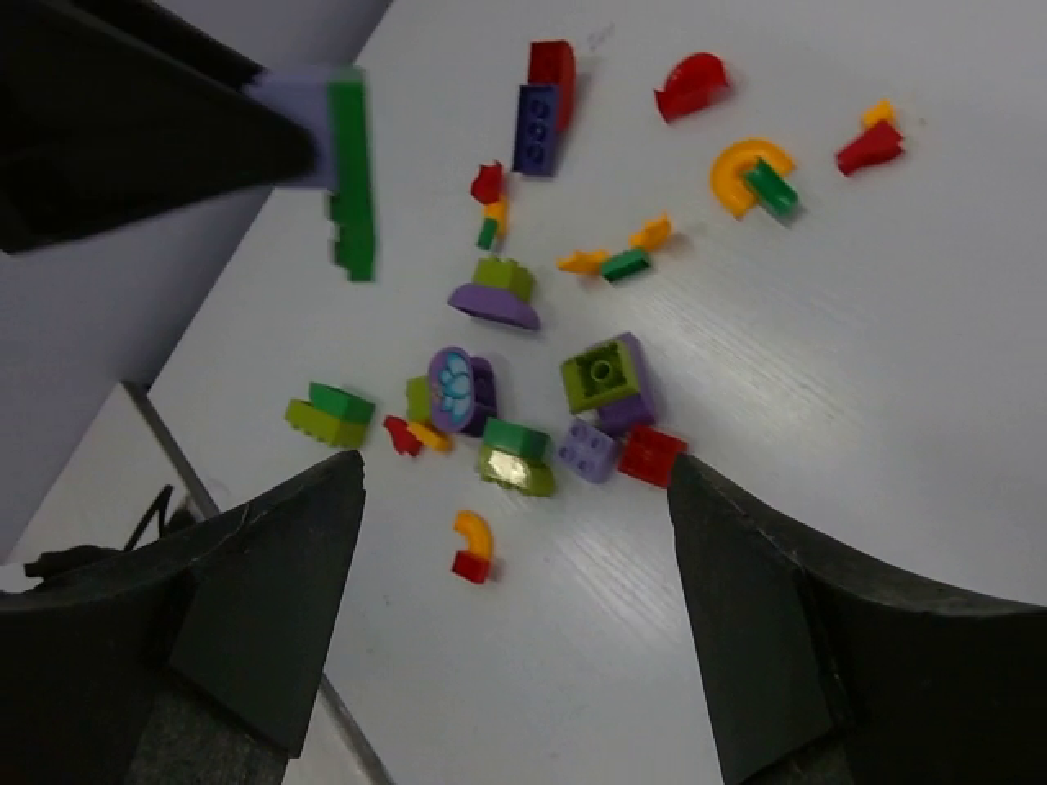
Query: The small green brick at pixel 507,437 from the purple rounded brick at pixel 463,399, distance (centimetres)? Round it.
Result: 5cm.
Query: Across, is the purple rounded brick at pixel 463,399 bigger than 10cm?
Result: No.
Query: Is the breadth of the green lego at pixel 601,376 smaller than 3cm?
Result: No.
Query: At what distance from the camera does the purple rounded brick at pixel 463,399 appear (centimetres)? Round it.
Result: 45cm.
